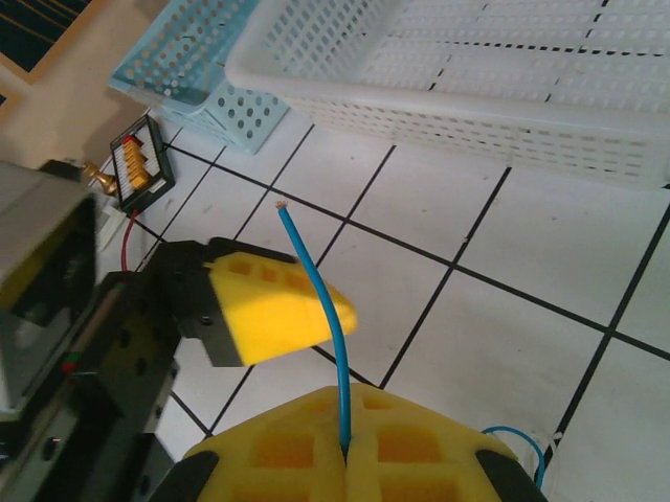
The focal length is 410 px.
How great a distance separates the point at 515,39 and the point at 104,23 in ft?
1.80

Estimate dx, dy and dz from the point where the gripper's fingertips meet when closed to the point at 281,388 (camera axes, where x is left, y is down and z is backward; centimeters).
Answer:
(4.2, 6.4, -21.3)

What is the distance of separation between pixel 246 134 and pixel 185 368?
230 mm

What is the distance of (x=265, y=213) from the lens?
0.39m

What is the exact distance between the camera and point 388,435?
70 millimetres

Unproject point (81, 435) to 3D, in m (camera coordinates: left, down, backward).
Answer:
(0.078, 0.055, -0.126)

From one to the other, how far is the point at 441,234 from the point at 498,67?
0.519ft

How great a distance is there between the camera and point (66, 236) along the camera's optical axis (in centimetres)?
10.3

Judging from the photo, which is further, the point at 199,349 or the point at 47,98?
the point at 47,98

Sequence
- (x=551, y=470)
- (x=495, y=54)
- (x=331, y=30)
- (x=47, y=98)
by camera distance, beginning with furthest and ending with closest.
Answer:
1. (x=47, y=98)
2. (x=331, y=30)
3. (x=495, y=54)
4. (x=551, y=470)

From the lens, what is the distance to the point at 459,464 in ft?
0.19

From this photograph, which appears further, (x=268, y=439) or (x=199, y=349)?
(x=199, y=349)

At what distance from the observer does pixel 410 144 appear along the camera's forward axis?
0.33m

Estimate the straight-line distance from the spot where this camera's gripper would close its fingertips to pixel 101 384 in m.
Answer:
0.08

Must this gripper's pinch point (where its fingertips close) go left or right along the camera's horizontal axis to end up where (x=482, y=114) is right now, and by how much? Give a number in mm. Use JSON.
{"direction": "right", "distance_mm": 71}

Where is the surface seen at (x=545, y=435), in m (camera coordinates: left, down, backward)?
(-0.116, 0.099, -0.224)

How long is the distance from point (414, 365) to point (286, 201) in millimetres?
194

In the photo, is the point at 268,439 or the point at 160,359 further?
the point at 160,359

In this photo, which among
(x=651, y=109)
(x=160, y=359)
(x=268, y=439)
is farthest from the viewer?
(x=651, y=109)

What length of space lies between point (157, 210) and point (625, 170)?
1.434 ft

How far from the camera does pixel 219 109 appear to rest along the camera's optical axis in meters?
0.38

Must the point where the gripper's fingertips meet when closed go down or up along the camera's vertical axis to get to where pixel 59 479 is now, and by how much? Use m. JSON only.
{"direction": "down", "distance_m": 0.029}

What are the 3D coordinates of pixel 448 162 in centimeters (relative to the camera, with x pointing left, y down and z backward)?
(-9.0, -7.3, -32.6)

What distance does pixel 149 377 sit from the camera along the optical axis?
0.502ft

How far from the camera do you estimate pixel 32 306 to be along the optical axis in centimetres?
9.8

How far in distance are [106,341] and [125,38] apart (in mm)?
626

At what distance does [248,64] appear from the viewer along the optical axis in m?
0.33
